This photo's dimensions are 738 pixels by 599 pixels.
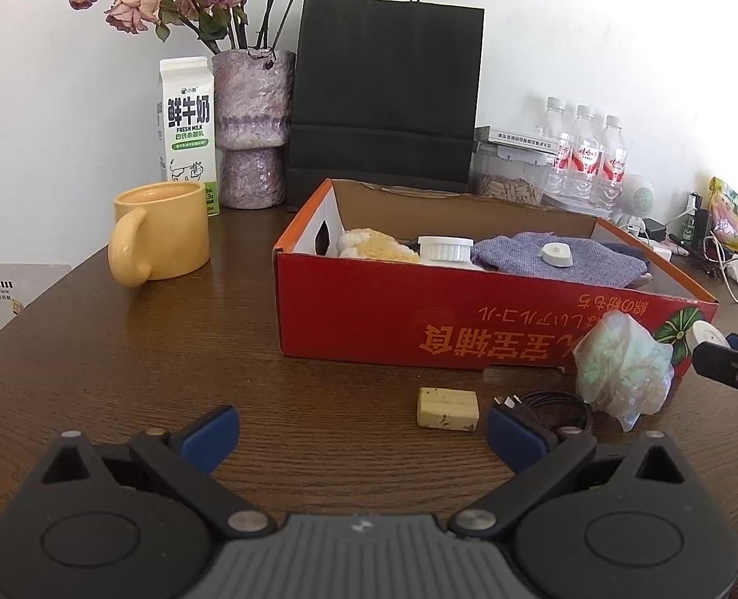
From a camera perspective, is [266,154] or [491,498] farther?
[266,154]

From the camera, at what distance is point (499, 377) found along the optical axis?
0.229 m

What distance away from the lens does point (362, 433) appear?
18.8cm

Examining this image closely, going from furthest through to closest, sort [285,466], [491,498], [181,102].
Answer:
[181,102] → [285,466] → [491,498]

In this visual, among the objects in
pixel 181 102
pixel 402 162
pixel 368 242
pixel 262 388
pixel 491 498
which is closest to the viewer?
pixel 491 498

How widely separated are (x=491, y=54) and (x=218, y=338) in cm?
59.9

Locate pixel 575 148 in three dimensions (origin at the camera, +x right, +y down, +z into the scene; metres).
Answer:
(0.349, -0.258, 0.554)

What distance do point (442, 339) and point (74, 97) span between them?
2.685ft

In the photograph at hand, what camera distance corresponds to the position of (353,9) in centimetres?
42.3

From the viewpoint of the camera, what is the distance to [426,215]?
0.414 m

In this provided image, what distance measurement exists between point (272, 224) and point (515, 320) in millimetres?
353

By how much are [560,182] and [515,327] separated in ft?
1.567

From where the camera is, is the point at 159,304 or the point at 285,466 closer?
the point at 285,466

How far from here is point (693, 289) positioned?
9.37 inches

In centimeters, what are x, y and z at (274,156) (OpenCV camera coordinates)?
(-13.6, -20.8, 52.6)

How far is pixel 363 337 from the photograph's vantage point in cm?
22.7

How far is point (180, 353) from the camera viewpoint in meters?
0.232

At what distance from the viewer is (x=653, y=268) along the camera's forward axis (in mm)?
296

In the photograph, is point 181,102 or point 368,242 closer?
point 368,242

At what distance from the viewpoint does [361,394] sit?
21.5 centimetres

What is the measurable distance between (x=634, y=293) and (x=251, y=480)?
24.2cm

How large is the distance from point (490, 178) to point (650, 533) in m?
0.539

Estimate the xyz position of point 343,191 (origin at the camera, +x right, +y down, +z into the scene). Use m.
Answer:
(-0.027, -0.116, 0.407)
